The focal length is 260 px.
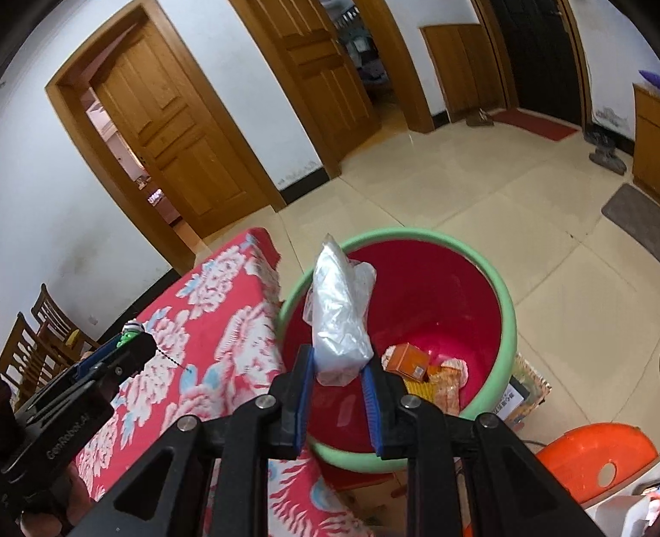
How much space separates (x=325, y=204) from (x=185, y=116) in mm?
1246

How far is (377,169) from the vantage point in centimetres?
167.5

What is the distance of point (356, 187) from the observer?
1607mm

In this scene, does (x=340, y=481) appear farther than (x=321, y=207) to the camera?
No

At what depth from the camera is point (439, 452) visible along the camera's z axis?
0.05 metres

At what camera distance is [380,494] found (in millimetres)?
464

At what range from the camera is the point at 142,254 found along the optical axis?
163.0 centimetres

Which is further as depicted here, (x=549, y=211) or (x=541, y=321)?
(x=549, y=211)

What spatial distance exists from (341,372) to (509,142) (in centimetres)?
191.7

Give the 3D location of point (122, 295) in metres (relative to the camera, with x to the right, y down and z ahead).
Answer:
(-1.763, 0.195, 1.718)

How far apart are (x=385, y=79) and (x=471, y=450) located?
12.429 feet

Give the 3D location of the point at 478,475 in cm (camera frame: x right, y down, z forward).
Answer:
(4.2, 5.8, 4.8)

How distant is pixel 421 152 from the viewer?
1620 mm

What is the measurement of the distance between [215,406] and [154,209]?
2.02 metres

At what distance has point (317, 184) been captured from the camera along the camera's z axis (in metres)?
1.82

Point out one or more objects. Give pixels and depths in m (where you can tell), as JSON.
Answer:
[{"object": "clear plastic bag", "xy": [341, 314]}, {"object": "bin", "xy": [504, 297], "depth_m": 0.174}, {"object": "orange box", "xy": [410, 362], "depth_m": 0.346}]

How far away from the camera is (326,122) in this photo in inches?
73.19

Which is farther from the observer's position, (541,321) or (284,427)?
(541,321)
